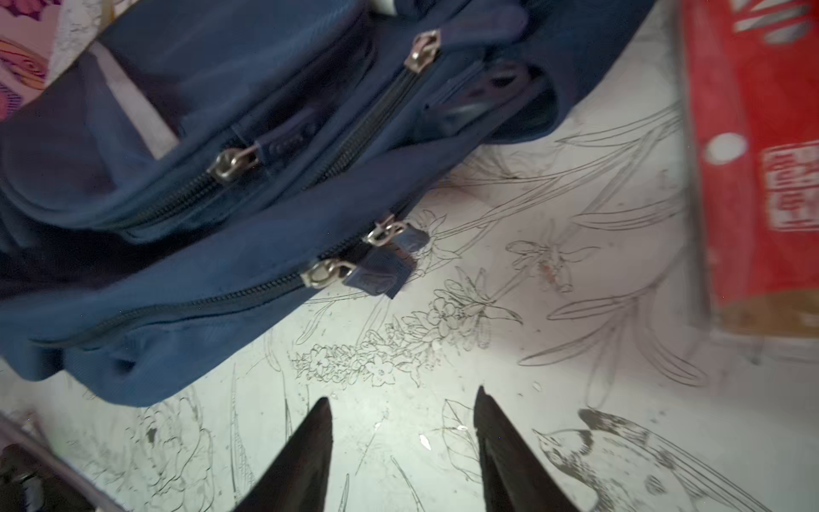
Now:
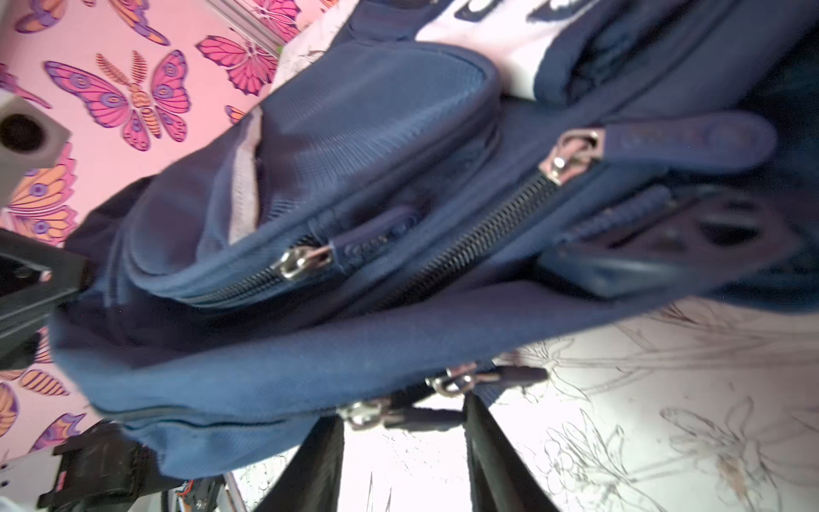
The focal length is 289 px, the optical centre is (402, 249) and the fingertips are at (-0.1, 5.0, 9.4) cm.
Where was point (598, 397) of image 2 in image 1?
[466, 253]
